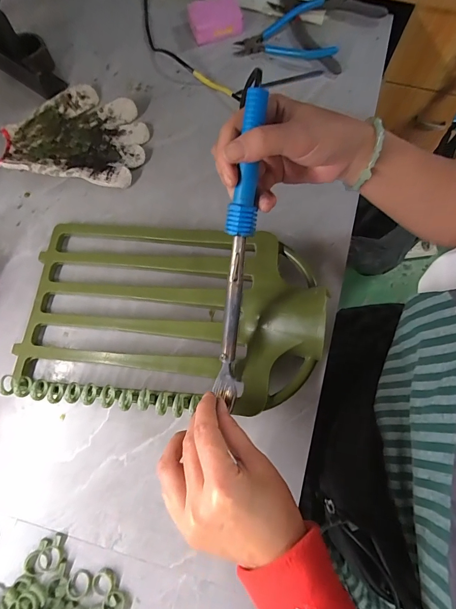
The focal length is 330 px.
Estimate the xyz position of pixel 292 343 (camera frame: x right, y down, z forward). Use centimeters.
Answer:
(6.3, 3.7, 32.7)

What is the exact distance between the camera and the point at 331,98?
19.39 inches

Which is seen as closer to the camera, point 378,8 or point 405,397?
point 405,397

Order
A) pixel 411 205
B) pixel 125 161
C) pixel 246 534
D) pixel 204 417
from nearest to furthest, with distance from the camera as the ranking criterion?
pixel 246 534
pixel 204 417
pixel 411 205
pixel 125 161

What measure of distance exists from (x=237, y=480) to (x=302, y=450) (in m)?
0.144

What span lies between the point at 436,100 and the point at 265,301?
689 mm

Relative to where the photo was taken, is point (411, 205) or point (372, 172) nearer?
point (372, 172)

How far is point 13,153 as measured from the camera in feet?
1.512

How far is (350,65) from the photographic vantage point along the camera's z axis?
506 mm

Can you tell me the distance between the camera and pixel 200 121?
479 millimetres

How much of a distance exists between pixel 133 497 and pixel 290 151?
36.1cm

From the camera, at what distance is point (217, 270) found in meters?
0.375

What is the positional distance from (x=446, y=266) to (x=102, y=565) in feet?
1.446

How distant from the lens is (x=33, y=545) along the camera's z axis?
34.5cm

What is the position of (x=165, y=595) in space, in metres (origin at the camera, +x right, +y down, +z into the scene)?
(-0.059, 0.278, 0.328)

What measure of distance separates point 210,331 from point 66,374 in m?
0.176

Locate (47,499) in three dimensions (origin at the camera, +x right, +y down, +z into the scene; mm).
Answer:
(-187, 201, 356)

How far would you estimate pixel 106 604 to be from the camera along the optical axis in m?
0.328

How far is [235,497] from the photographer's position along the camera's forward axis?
0.231 metres

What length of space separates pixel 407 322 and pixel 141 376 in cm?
28.5

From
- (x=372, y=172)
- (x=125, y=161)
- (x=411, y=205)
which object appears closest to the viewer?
(x=372, y=172)

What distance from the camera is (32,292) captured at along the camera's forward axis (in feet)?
1.347

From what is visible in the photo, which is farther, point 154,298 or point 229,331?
point 154,298
